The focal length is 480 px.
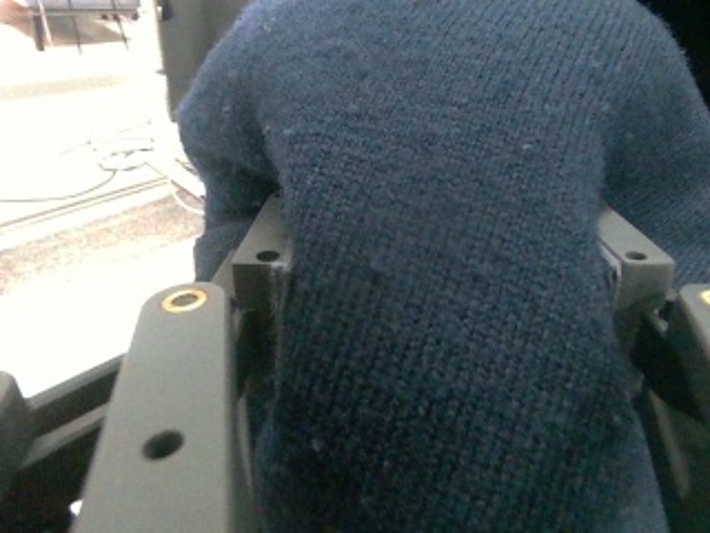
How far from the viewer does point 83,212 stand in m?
1.671

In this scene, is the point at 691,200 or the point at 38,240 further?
the point at 38,240

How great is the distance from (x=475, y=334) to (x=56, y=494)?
0.209ft

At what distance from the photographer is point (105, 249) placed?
151.8 cm

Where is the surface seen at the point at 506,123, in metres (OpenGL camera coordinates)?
(0.027, 0.026, -0.084)

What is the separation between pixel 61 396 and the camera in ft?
0.246

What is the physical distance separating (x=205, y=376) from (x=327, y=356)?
0.071 ft

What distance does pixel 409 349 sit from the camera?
0.251ft

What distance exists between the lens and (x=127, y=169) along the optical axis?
1915 mm

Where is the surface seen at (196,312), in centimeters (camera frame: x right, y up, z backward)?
(-2.4, -0.7, -7.6)

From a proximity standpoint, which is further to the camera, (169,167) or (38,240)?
(169,167)

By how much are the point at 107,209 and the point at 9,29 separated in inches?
81.16

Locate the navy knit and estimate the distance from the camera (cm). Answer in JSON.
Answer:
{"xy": [447, 278], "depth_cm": 7.8}

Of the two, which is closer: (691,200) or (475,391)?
(475,391)

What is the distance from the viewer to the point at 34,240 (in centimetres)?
152.9

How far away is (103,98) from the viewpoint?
165.2 cm

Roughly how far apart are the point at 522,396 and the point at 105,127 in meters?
2.424

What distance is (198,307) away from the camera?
76 mm
